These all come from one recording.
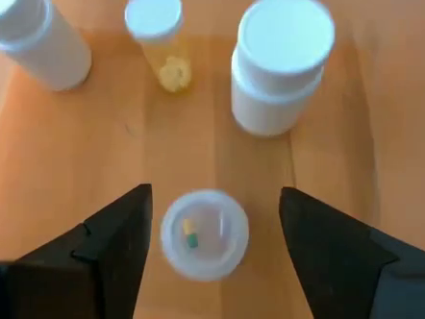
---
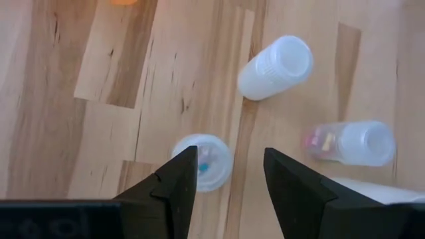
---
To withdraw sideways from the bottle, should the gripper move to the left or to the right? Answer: left
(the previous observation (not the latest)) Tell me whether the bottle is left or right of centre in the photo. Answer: left
